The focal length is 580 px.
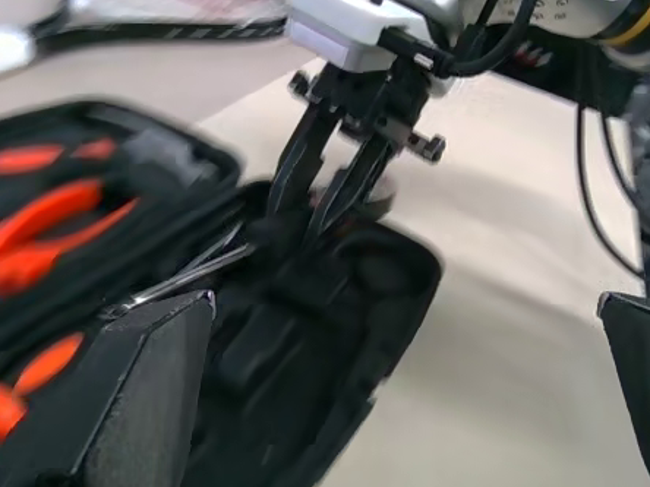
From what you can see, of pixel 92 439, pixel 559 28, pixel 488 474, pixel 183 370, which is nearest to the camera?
pixel 92 439

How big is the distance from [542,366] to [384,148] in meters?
0.15

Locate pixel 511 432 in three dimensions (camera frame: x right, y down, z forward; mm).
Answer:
(88, 89, 263)

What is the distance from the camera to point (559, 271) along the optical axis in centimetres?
38.9

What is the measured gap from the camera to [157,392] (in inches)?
3.00

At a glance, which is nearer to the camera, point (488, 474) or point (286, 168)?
point (488, 474)

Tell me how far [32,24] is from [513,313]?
0.45 meters

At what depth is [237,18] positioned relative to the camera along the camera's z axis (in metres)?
0.61

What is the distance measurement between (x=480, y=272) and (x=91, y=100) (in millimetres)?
283

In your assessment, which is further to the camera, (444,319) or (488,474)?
(444,319)

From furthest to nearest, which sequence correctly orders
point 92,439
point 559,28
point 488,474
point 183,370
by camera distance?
point 559,28, point 488,474, point 183,370, point 92,439

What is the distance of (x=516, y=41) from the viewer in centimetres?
26.8

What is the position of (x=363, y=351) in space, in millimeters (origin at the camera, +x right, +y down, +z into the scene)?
(18, 51, 266)

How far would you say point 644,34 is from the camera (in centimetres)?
30.0

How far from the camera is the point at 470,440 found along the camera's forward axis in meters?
0.25

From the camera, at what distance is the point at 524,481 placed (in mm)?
242

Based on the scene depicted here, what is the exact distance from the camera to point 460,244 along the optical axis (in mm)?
386

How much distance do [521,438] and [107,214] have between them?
9.14 inches

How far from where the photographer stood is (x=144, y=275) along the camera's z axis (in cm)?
27.7

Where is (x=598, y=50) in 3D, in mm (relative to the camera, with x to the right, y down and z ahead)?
(158, -112, 331)

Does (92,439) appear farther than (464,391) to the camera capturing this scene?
No

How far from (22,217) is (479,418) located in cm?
23.3

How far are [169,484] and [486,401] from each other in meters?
0.23
